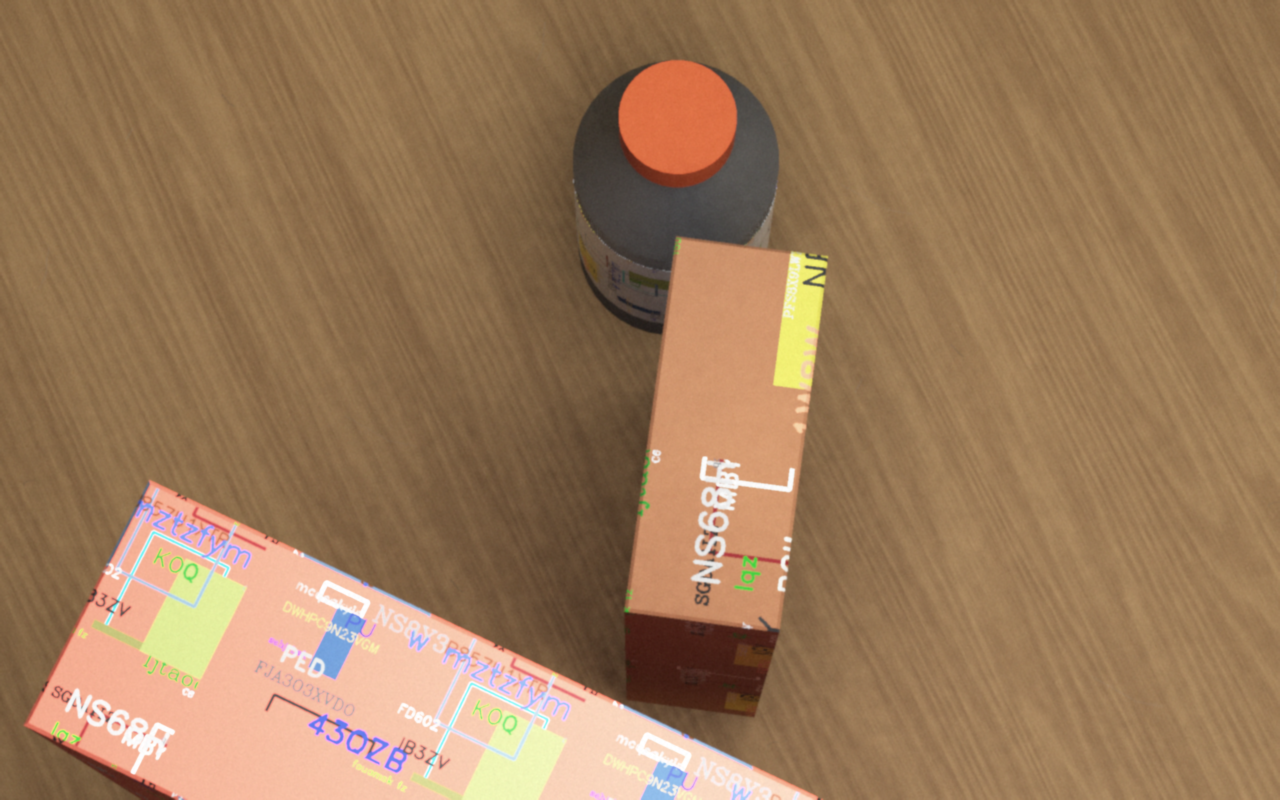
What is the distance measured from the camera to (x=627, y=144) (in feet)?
2.859

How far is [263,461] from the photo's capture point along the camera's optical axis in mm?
987

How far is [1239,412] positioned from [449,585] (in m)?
0.232

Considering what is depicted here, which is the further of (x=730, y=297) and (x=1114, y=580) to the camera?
(x=1114, y=580)

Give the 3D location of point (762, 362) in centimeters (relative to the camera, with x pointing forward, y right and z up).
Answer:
(81.2, 2.9, 0.9)

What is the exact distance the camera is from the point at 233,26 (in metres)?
1.014

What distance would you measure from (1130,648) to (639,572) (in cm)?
22.5

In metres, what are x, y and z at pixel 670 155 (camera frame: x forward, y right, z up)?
(0.871, 0.008, 0.062)

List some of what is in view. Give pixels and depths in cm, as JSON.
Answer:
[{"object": "box", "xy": [721, 475], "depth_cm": 80.7}]

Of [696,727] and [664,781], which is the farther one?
[696,727]

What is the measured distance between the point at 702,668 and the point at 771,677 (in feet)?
0.313

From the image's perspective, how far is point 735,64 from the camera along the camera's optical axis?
3.318 feet

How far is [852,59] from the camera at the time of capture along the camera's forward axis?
1.012m

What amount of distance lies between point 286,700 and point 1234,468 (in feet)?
1.346

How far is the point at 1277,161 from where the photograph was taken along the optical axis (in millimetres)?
1005

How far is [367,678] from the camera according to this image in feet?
2.151

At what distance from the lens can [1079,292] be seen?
3.272ft

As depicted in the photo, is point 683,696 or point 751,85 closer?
point 683,696
